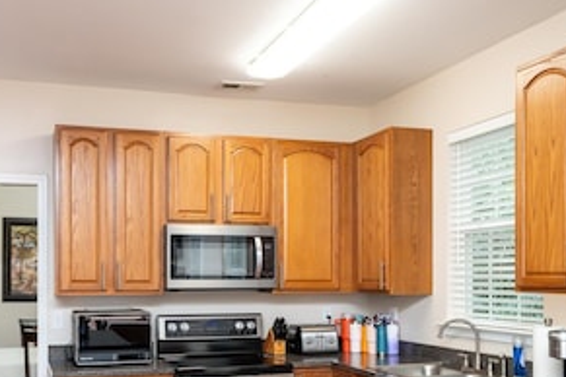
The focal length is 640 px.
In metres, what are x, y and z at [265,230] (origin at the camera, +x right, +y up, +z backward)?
(-0.12, -0.29, -4.29)

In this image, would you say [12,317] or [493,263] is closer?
[493,263]

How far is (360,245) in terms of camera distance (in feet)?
14.7

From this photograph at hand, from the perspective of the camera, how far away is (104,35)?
3.49 meters

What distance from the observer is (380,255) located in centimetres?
426

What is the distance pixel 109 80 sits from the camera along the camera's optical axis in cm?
424

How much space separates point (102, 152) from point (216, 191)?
30.5 inches

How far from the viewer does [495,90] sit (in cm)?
382

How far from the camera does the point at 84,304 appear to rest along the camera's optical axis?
4175 mm

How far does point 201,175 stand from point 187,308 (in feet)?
3.08

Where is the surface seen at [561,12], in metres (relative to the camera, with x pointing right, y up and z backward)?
(1.33, 0.83, -3.42)

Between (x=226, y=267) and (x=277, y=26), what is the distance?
1.57 metres

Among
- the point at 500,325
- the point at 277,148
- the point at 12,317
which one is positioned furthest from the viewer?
the point at 12,317

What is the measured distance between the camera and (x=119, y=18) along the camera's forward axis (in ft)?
10.7

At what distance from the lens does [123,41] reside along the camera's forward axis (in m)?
3.58

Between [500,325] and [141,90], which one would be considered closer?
[500,325]

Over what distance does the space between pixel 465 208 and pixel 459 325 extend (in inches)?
28.0

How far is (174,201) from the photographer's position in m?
4.13

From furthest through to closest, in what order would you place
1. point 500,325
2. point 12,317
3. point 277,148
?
point 12,317 → point 277,148 → point 500,325

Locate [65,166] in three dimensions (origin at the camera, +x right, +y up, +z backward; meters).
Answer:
(-1.33, 0.13, -3.87)

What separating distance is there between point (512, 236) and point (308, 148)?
1465 mm

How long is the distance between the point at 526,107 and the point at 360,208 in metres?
1.62
